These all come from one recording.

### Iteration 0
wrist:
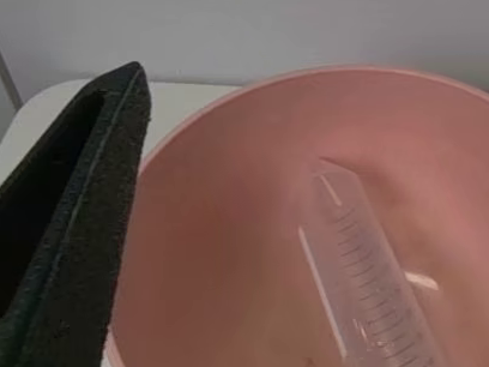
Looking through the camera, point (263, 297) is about 11.5 inches away.

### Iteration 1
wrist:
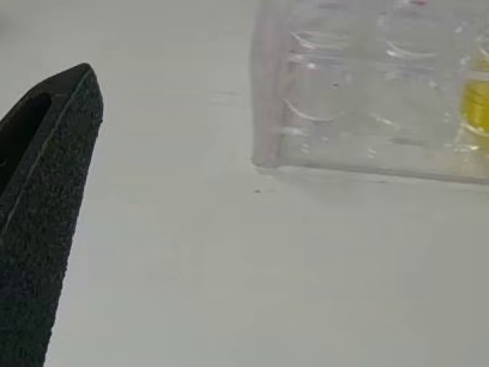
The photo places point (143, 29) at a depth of 15.9 inches.
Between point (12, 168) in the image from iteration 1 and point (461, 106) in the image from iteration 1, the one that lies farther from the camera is point (461, 106) in the image from iteration 1.
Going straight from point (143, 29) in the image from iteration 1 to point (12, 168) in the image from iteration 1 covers 12.4 inches.
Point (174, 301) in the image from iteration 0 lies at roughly 10.4 inches from the camera.
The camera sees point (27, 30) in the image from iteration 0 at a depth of 14.7 inches.
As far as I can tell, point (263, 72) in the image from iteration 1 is 15.0 inches from the camera.
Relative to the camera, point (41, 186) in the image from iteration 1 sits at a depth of 3.9 inches.
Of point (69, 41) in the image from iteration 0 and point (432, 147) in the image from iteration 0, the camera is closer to point (432, 147) in the image from iteration 0.
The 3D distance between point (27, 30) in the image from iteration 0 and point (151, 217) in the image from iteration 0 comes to 6.3 inches.
